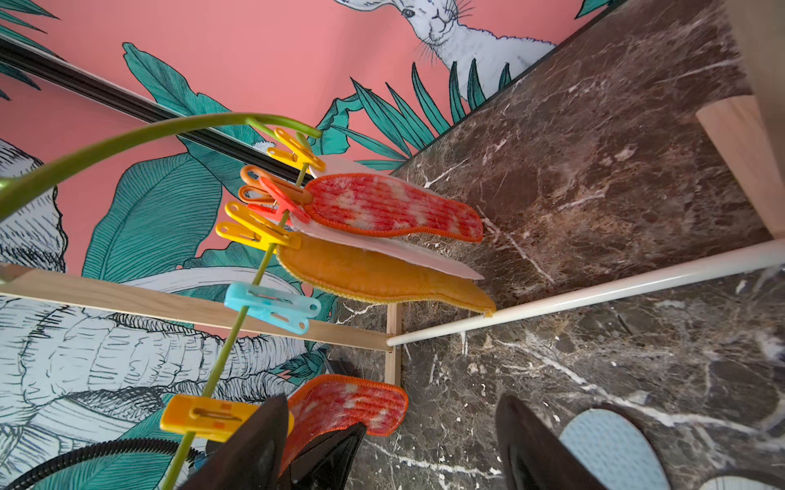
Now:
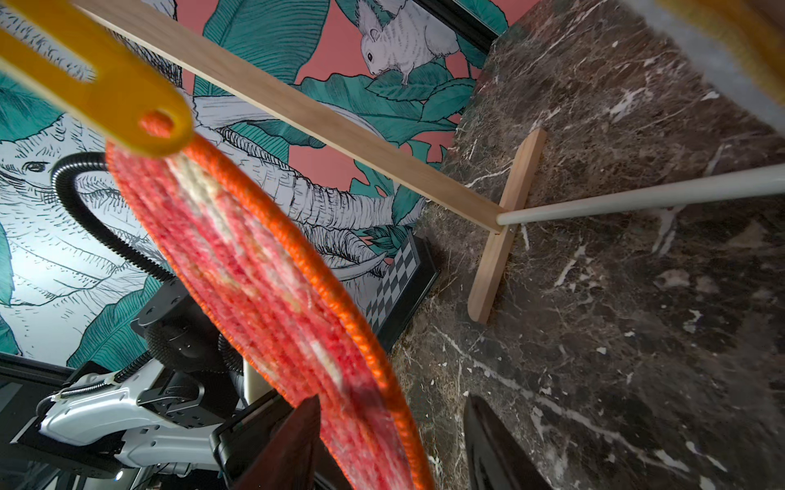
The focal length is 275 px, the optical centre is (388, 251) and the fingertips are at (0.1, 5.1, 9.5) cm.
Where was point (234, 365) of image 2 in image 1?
out of view
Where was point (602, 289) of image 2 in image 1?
[450, 380]
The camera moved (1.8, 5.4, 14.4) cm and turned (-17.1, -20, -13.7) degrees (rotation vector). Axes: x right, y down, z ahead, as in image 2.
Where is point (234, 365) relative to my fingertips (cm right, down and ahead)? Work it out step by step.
In image 1: out of view, so can't triangulate
Depth by eye ~ 21.4 cm
Right of the camera ~ -12.0 cm
Down from the camera ~ 8.3 cm
Offset = (right, down, depth) - fingertips = (-12.0, 8.3, 21.4) - (0.1, 5.1, 9.5) = (-12.1, 3.2, 11.9) cm
If I closed now, would that point be between the fingertips? no
